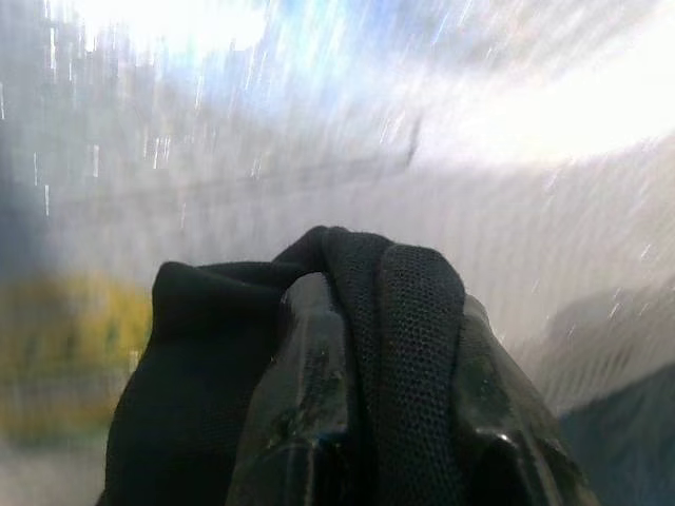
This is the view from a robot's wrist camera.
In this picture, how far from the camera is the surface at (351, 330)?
Close to 70 mm.
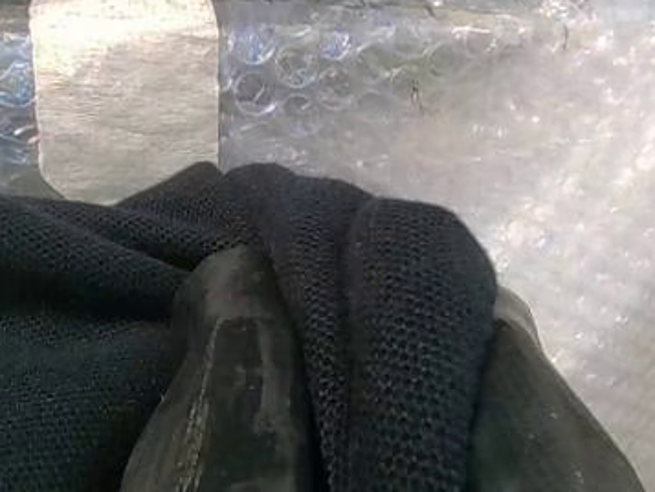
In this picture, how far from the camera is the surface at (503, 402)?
Close to 63 mm.
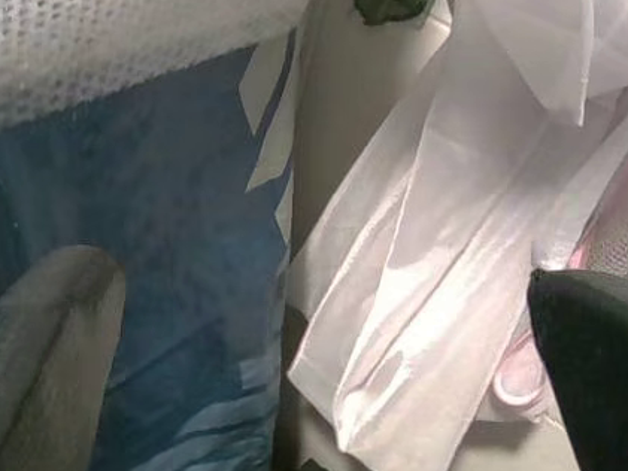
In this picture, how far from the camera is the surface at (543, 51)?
Close to 370 mm.
